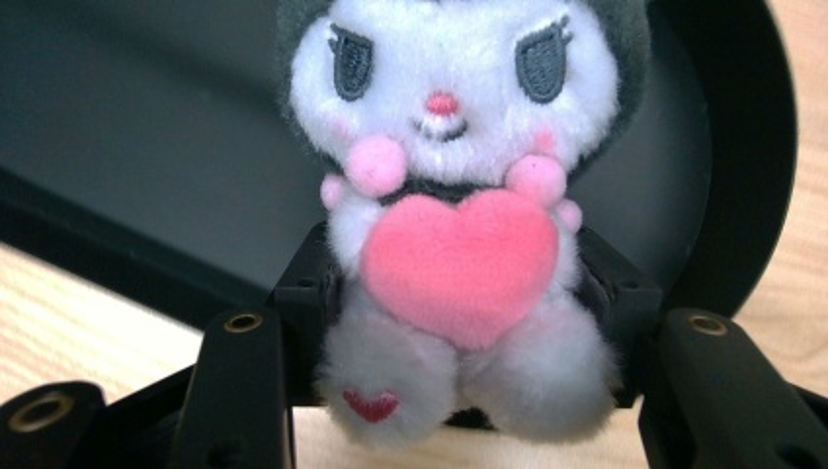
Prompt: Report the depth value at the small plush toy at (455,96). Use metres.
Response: 0.058 metres

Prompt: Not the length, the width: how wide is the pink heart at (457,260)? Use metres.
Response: 0.024 metres

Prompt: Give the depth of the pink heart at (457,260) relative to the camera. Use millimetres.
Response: 55 millimetres

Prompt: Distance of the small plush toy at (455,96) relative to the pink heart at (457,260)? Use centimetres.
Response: 2.2 centimetres

